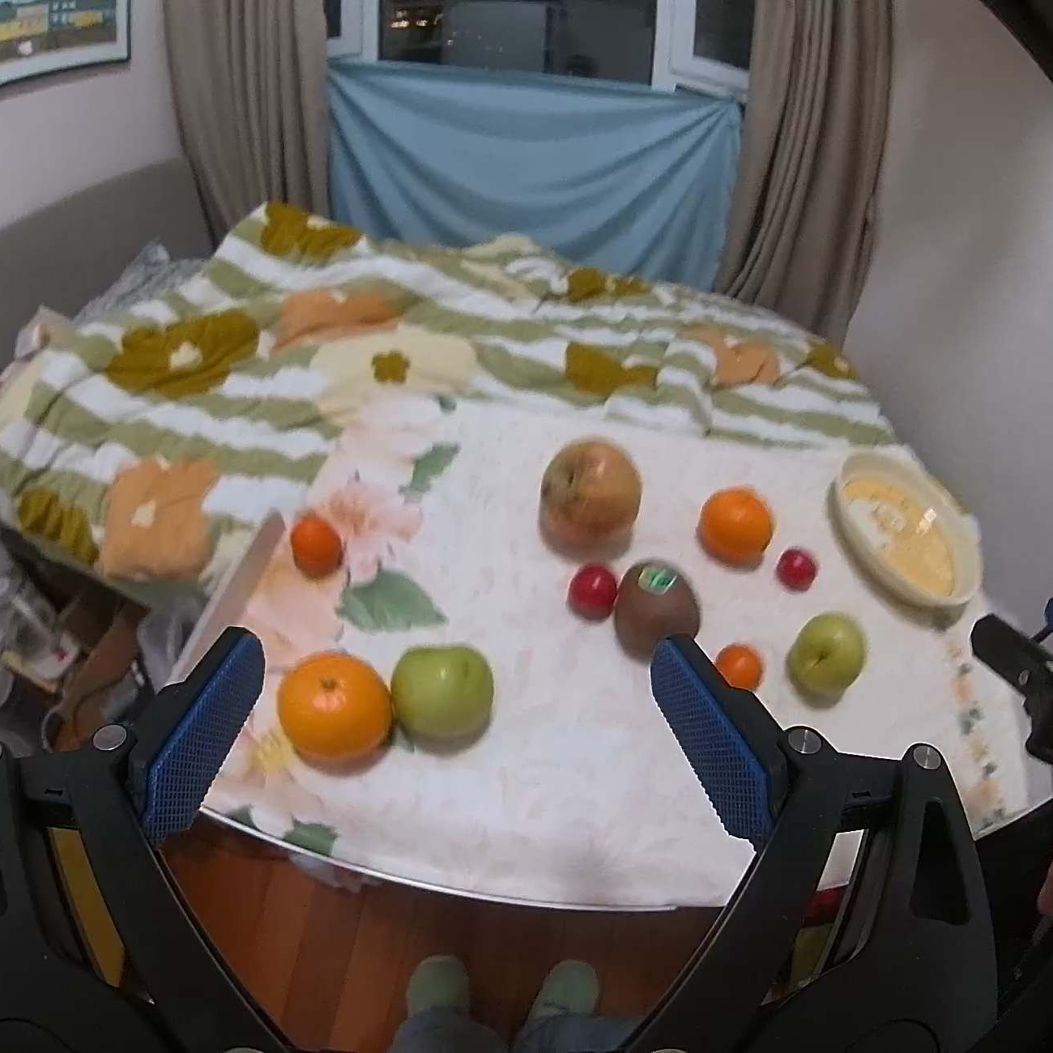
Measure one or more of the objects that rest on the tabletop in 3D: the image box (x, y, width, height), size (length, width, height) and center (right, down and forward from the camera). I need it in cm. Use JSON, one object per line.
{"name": "large orange fruit", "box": [276, 652, 116, 110], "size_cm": [5.3, 5.0, 4.6], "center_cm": [-9.1, 9.9, 22.6]}
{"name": "green apple", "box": [390, 646, 104, 96], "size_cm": [4.7, 3.8, 4.6], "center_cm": [-4.1, 9.1, 24.2]}
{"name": "green apple", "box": [787, 612, 80, 84], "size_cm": [5.0, 4.2, 4.7], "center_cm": [19.8, 8.9, 28.0]}
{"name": "pomegranate", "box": [539, 438, 103, 118], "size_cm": [6.1, 4.7, 6.6], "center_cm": [4.0, -1.2, 33.4]}

